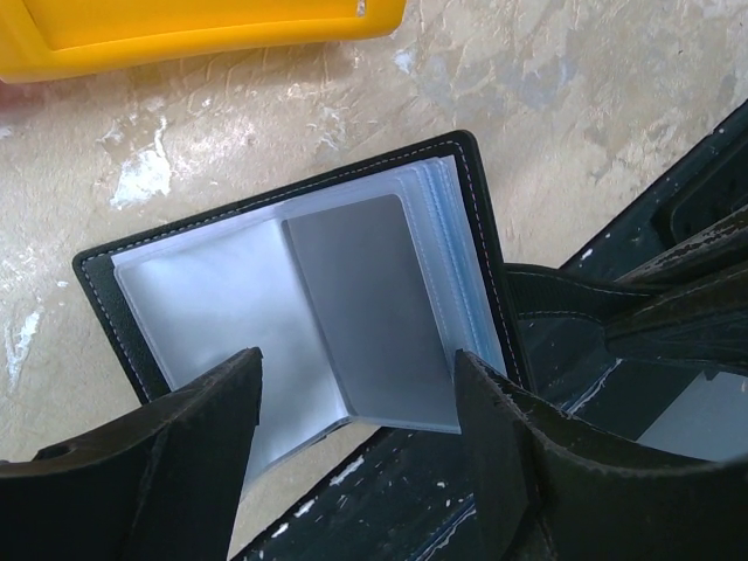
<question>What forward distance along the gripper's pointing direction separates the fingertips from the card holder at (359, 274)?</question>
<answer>~1.0 inches</answer>
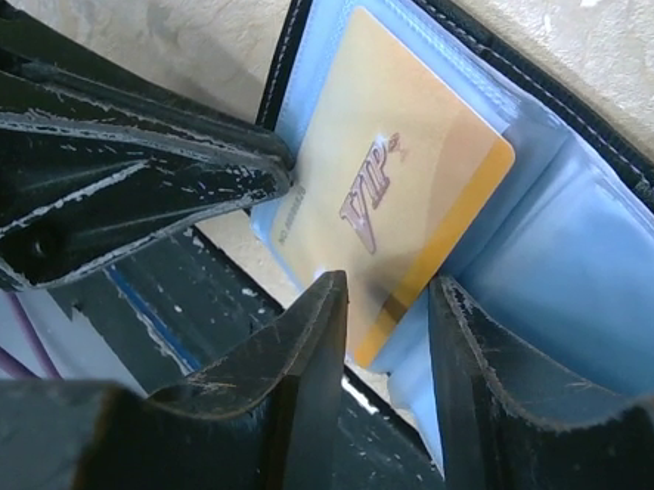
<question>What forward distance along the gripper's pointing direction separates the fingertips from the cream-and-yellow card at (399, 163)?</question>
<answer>~0.6 inches</answer>
